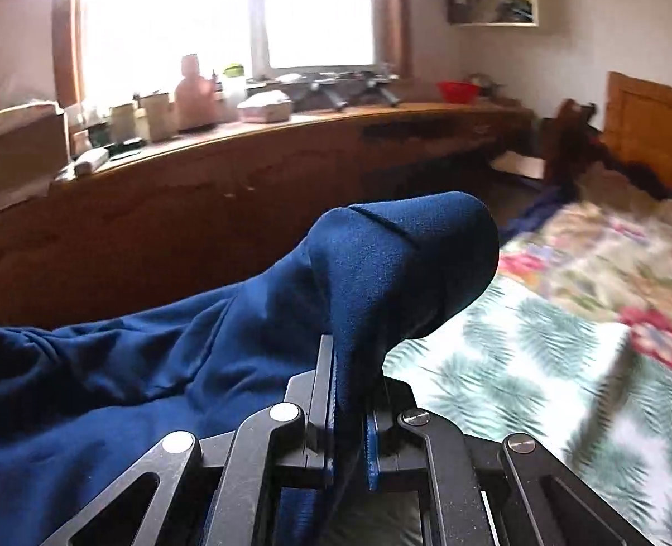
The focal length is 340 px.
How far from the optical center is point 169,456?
0.198 feet

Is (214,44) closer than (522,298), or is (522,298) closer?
(522,298)

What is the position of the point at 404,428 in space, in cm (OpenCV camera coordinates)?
(1.6, 3.7, 7.5)

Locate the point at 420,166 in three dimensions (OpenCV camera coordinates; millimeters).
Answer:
(300, -379, 1163)

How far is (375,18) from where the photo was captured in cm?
130.5

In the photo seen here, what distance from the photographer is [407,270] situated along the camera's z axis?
0.10 meters

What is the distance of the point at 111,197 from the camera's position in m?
0.61

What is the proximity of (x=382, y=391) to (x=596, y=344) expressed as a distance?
498 mm

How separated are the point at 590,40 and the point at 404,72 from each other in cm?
103.9

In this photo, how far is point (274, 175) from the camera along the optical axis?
2.755 feet

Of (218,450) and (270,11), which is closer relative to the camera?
(218,450)

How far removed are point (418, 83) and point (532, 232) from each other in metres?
1.11

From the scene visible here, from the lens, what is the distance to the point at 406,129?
42.43 inches

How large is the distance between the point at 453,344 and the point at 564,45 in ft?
5.87

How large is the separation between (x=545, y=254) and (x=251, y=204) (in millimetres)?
712

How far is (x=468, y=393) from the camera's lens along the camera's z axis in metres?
0.39

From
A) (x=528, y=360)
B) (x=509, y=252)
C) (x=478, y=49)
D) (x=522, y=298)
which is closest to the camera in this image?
(x=528, y=360)

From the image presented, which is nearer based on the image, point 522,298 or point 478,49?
point 522,298

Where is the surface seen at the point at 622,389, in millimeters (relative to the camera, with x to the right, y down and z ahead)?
(398, 172, 337)

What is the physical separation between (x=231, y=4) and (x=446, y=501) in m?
1.44

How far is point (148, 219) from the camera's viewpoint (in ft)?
2.24

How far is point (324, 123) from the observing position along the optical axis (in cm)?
87.3

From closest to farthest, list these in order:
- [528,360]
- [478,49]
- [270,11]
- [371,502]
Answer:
[371,502] < [528,360] < [270,11] < [478,49]
